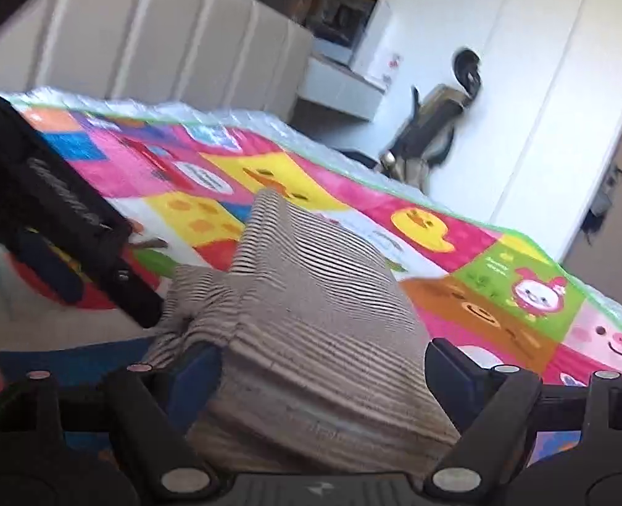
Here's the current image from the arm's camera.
straight-line distance pixel (561, 149) to pixel (371, 38) (m) ... 1.08
estimated depth of pixel (371, 38) (m) ... 2.13
depth at pixel (561, 149) (m) ... 1.87
